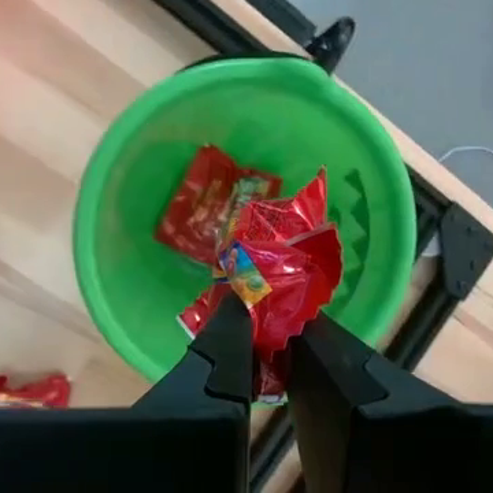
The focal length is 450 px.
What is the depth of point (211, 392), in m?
0.062
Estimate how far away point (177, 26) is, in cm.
32.3
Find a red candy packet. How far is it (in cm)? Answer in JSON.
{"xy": [281, 264], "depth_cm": 9.5}
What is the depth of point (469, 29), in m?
1.275
